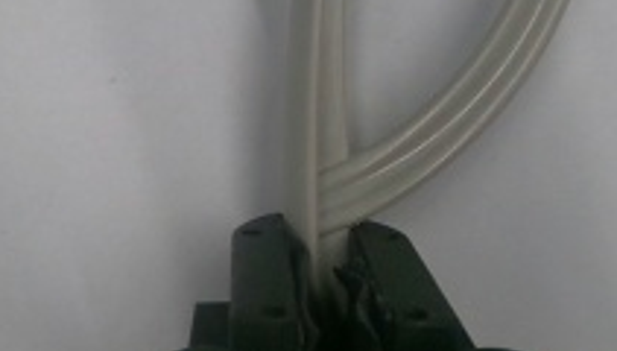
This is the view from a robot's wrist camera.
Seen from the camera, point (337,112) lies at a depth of 93 mm.
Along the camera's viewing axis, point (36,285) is 102 mm out.
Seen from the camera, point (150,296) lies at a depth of 105 mm.
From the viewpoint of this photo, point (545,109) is 122 mm away.
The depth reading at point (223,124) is 110 mm.
